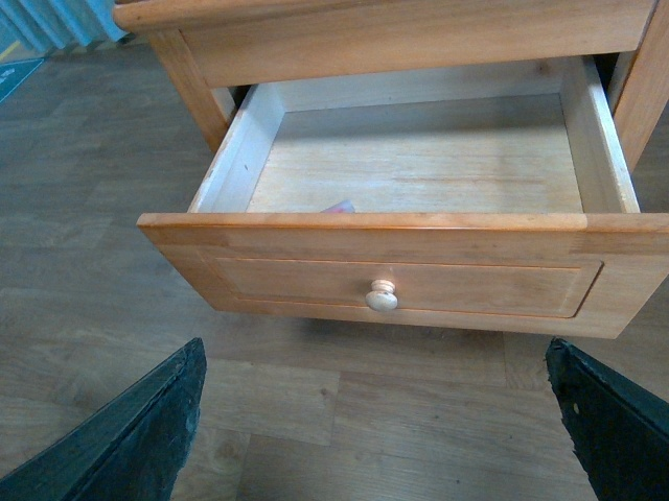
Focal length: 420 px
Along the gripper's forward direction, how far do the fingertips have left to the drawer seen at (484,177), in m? 0.33 meters
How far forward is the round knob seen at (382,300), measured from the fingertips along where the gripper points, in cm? 18 centimeters
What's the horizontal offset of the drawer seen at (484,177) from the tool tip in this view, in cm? Right: 14 centimeters
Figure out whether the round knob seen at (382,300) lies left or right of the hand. Right
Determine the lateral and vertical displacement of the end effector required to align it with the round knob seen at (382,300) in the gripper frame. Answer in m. Right: 0.03 meters, down: 0.12 meters
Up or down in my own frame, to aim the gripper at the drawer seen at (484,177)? Down
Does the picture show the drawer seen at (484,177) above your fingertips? Yes
